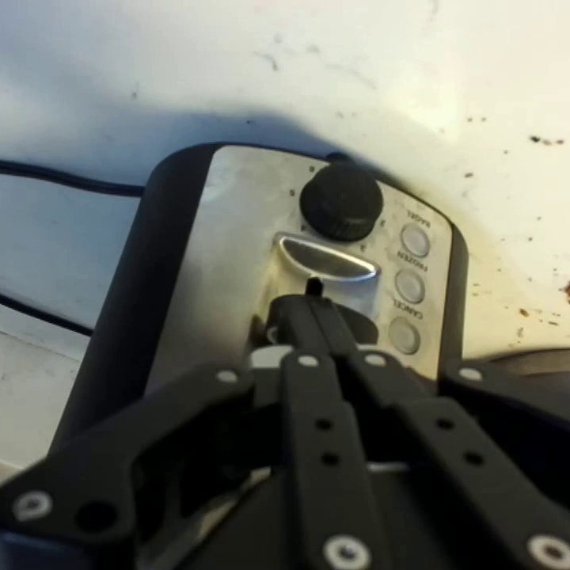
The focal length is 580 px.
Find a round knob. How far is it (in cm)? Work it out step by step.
Location: (342, 195)
Edges: (315, 174), (371, 230)
Size in the image = √((371 − 315)² + (230 − 174)²) = 79 px
Real size ≈ 2.8 cm
Distance from the camera = focal length × real size ÷ size in the image = 580 × 2.8 ÷ 79 = 20.6 cm
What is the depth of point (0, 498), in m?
0.09
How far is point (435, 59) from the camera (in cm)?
19.6
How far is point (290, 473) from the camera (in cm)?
8.7
